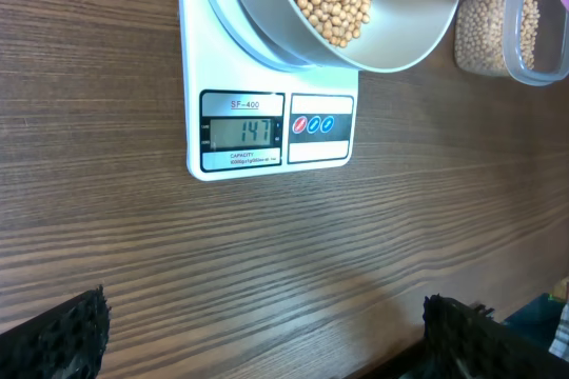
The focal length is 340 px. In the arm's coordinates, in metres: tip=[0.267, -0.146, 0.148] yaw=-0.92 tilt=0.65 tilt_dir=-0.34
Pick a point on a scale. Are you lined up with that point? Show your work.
Scale: pixel (270, 103)
Spot straight below the gripper: (145, 214)
Gap right in the picture: about 0.086 m
Gap up in the picture: about 0.078 m
Picture right, in the arm's axes = (cos(yaw), sin(yaw)) = (cos(-0.92), sin(-0.92)) = (0.606, -0.796)
Picture up, in the arm's axes = (-sin(yaw), cos(yaw)) = (0.796, 0.606)
Move = gap right * picture right + gap up * picture up = 0.086 * (0.606, -0.796) + 0.078 * (0.796, 0.606) = (0.114, -0.021) m
Target = tip + move = (0.267, -0.146) + (0.114, -0.021) = (0.381, -0.167) m
Distance to move = sqrt(0.114^2 + (-0.021)^2) = 0.116 m
Lined up (within 0.02 m)? 0.116 >= 0.02, so no
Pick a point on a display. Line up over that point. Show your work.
Display: pixel (235, 132)
Spot straight below the gripper: (145, 214)
Gap right in the picture: about 0.058 m
Gap up in the picture: about 0.056 m
Picture right, in the arm's axes = (cos(yaw), sin(yaw)) = (cos(-0.92), sin(-0.92)) = (0.606, -0.796)
Picture up, in the arm's axes = (-sin(yaw), cos(yaw)) = (0.796, 0.606)
Move = gap right * picture right + gap up * picture up = 0.058 * (0.606, -0.796) + 0.056 * (0.796, 0.606) = (0.080, -0.012) m
Target = tip + move = (0.267, -0.146) + (0.080, -0.012) = (0.347, -0.158) m
Distance to move = sqrt(0.080^2 + (-0.012)^2) = 0.081 m
Lined up before moving (within 0.02 m)? 0.081 >= 0.02, so no
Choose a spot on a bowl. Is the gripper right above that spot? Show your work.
Bowl: pixel (404, 32)
Spot straight below the gripper: (145, 214)
Gap right in the picture: about 0.158 m
Gap up in the picture: about 0.126 m
Picture right, in the arm's axes = (cos(yaw), sin(yaw)) = (cos(-0.92), sin(-0.92)) = (0.606, -0.796)
Picture up, in the arm's axes = (-sin(yaw), cos(yaw)) = (0.796, 0.606)
Move = gap right * picture right + gap up * picture up = 0.158 * (0.606, -0.796) + 0.126 * (0.796, 0.606) = (0.196, -0.049) m
Target = tip + move = (0.267, -0.146) + (0.196, -0.049) = (0.463, -0.195) m
Distance to move = sqrt(0.196^2 + (-0.049)^2) = 0.202 m
Lined up (within 0.02 m)? 0.202 >= 0.02, so no
